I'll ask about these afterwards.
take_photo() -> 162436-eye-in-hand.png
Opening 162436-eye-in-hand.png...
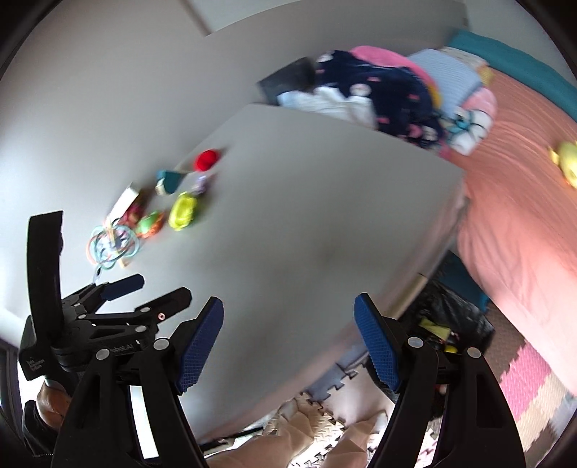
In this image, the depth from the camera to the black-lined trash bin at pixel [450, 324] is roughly 0.568 meters.
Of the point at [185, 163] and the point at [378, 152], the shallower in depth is the point at [378, 152].
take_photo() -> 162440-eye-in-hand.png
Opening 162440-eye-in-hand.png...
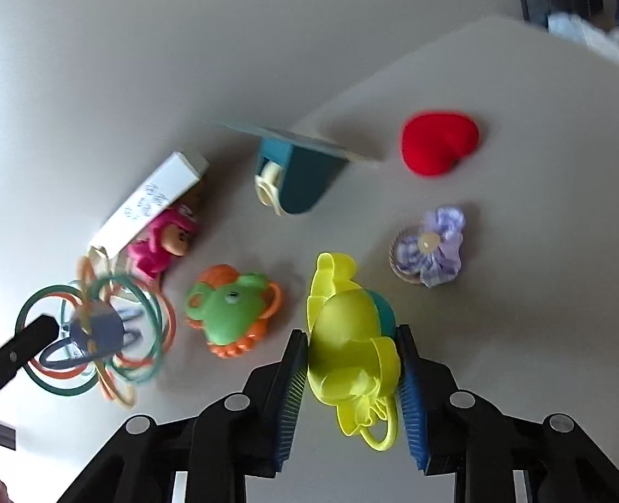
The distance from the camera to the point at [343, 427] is 0.115 meters.
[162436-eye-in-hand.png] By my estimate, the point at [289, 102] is 0.479 meters from the camera.
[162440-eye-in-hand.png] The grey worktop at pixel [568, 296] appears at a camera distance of 0.113 meters.
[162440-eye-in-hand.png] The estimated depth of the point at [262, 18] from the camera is 0.218 meters.
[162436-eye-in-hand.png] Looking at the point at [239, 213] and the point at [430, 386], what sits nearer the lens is the point at [430, 386].
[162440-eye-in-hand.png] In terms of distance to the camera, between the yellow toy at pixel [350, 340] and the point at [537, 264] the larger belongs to the point at [537, 264].
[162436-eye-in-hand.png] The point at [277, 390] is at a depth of 0.159 meters.
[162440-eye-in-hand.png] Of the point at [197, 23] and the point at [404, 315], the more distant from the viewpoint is the point at [197, 23].
